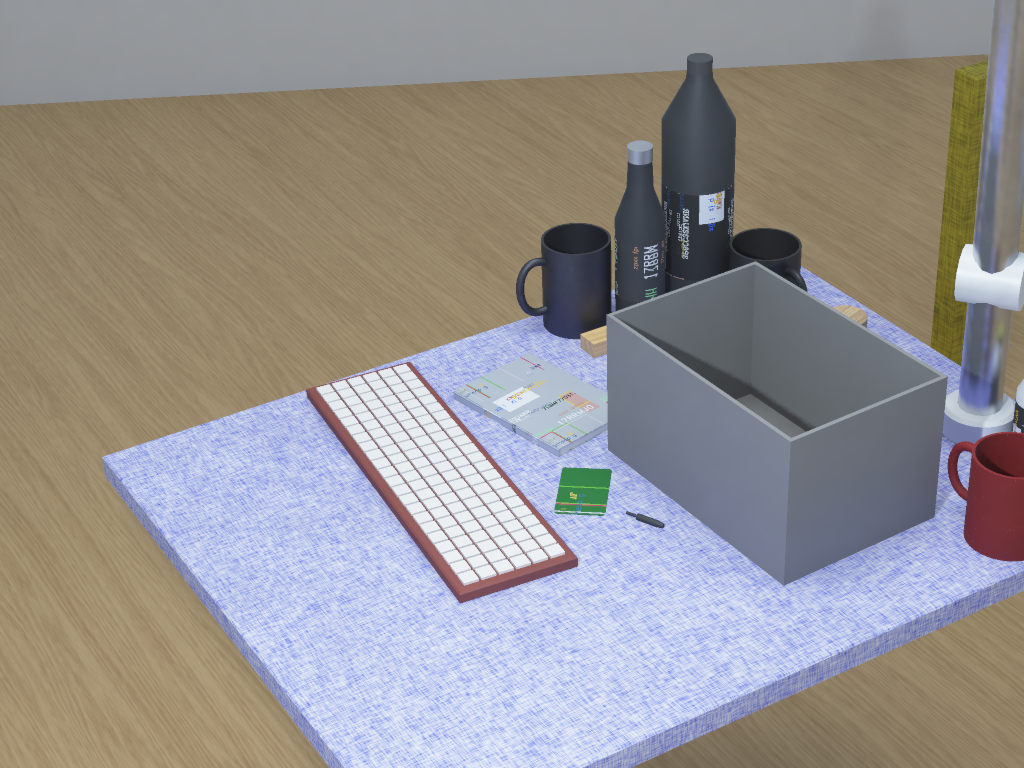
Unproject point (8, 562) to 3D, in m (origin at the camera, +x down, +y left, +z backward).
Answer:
(0.316, 0.891, -3.511)

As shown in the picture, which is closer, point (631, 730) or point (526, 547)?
point (631, 730)

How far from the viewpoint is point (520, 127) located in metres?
5.023

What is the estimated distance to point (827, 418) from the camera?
214.4cm

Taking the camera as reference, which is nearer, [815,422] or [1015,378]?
[815,422]

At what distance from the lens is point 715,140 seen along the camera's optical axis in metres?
2.317

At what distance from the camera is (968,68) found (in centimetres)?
343.0

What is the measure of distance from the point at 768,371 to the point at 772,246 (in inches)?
10.02

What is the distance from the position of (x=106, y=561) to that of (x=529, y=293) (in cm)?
119.8

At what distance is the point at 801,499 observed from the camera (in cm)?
191.4

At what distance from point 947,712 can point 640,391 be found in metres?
1.259

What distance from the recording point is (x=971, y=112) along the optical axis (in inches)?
135.09

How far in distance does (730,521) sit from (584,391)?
1.042 ft

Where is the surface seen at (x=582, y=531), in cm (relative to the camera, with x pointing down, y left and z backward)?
(15.2, -7.3, -204.6)

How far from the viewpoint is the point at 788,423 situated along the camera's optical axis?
7.223 ft

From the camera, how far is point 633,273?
2350 mm

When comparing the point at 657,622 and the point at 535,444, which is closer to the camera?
the point at 657,622
